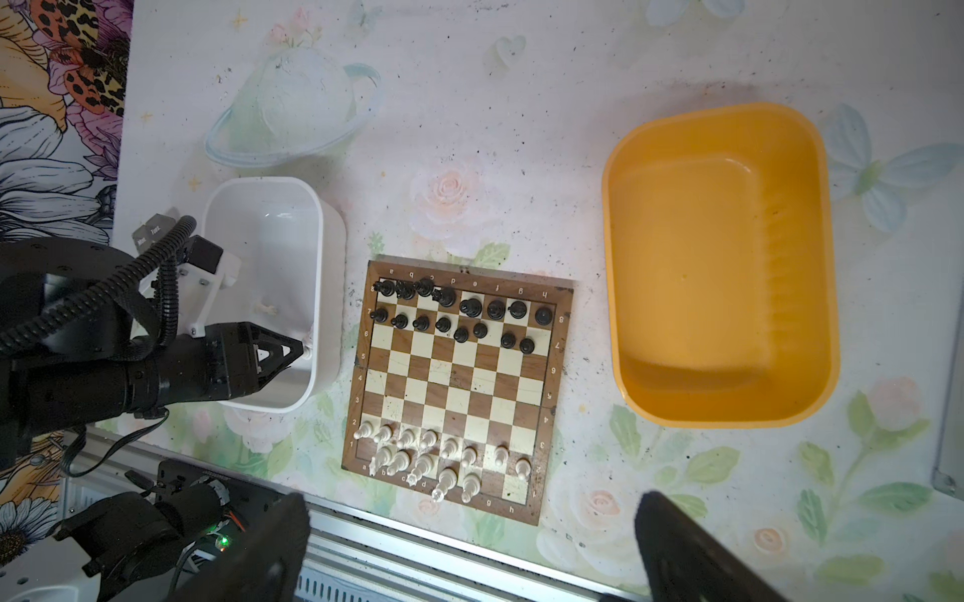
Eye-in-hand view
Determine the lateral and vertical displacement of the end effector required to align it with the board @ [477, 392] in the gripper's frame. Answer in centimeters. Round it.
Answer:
You'd move 1 cm right and 15 cm down.
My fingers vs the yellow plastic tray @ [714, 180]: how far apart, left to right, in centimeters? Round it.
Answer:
About 24 cm right, I think.
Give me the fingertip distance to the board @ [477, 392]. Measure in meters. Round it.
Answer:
Roughly 0.28 m.
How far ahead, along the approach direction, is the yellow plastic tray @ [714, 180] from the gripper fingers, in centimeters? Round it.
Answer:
The yellow plastic tray @ [714, 180]: 29 cm.
